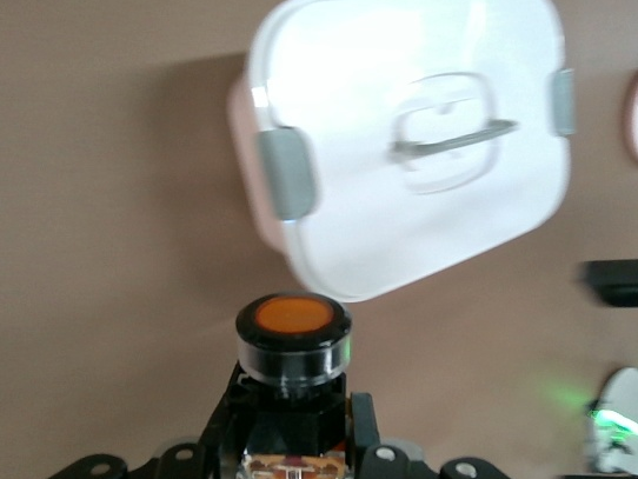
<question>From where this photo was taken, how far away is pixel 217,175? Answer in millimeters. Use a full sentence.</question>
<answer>In camera coordinates, pixel 217,175 has a depth of 464 mm.</answer>
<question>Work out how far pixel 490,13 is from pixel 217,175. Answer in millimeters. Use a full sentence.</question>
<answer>Measured point to point, pixel 490,13 and pixel 217,175 are 292 mm apart.</answer>
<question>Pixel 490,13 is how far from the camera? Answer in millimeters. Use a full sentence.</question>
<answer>The photo places pixel 490,13 at a depth of 407 mm.</answer>
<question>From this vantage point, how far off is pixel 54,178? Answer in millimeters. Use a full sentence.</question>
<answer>The distance between the camera and pixel 54,178 comes out to 398 mm.</answer>
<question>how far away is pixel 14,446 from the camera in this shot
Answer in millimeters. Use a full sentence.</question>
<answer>The estimated depth of pixel 14,446 from the camera is 405 mm.</answer>
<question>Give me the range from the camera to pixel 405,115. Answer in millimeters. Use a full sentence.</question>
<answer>The camera sees pixel 405,115 at a depth of 377 mm.</answer>
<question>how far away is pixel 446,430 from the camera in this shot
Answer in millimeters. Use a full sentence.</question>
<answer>Pixel 446,430 has a depth from the camera of 668 mm.</answer>
